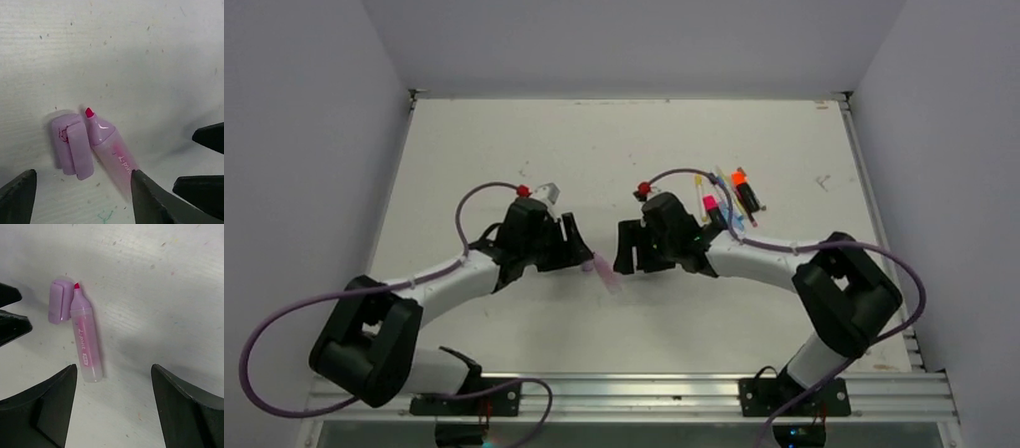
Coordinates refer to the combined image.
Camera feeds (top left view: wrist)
[request] Current distance from fingertips to the small green scribble seen at (105,219)?
Options: 0.147m | 0.088m
[reply] 0.088m
